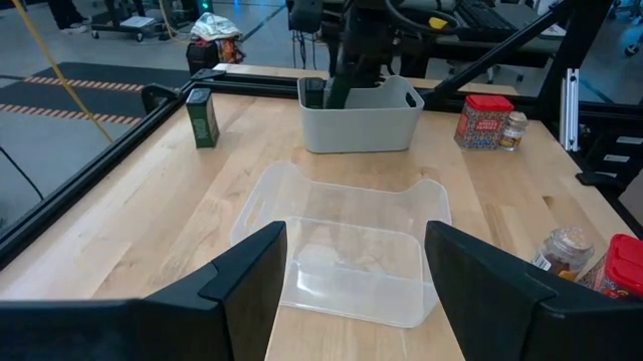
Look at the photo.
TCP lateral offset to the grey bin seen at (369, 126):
right: 2 inches
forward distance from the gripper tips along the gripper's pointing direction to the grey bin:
16 inches
